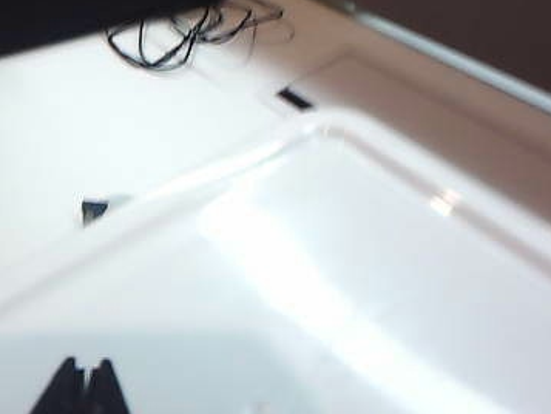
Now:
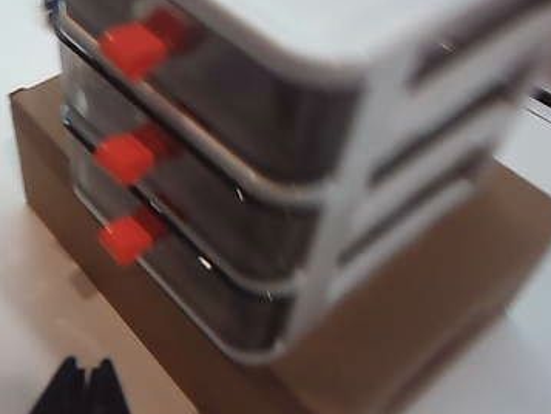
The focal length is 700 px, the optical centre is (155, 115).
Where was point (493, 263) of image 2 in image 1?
out of view
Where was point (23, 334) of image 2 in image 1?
out of view
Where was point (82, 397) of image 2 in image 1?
on the gripper
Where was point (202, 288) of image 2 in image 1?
out of view
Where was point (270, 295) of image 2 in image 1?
out of view
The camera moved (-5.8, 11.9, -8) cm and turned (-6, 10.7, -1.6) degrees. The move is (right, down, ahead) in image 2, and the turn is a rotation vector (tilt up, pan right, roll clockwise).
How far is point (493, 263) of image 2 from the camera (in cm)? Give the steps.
Match in image 1: out of view, so can't triangulate
Depth by eye ~ 30.7 cm
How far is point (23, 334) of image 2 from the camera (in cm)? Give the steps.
Match in image 1: out of view, so can't triangulate
Depth by eye ~ 38.0 cm
